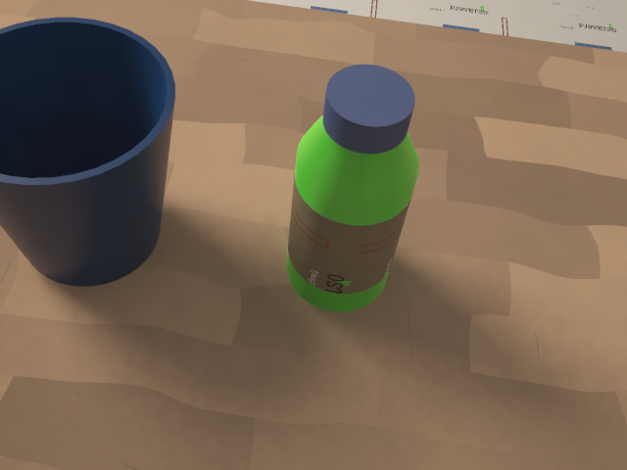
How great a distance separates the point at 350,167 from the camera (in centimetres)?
24.7

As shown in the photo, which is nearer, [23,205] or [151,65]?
[23,205]

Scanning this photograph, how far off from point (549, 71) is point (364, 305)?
0.198 metres

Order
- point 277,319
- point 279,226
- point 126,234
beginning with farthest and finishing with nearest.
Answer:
point 279,226
point 277,319
point 126,234

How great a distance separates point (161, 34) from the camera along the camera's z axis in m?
0.410

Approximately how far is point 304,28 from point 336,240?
0.196m

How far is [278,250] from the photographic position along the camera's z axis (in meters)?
0.330

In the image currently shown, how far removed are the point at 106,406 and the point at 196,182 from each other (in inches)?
4.62

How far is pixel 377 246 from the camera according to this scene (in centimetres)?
27.7

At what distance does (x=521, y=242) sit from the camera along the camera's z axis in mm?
344

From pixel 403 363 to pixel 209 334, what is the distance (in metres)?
0.082

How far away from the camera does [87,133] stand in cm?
32.2

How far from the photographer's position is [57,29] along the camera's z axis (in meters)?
0.285

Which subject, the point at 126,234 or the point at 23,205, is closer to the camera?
the point at 23,205

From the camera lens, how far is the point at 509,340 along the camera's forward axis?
312 mm

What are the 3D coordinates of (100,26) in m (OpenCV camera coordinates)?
(-0.084, -0.082, 0.284)

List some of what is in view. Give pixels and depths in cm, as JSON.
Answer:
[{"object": "cup", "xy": [77, 125], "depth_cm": 31.8}]

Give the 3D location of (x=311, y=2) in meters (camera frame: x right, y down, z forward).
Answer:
(-0.005, -0.504, 1.566)
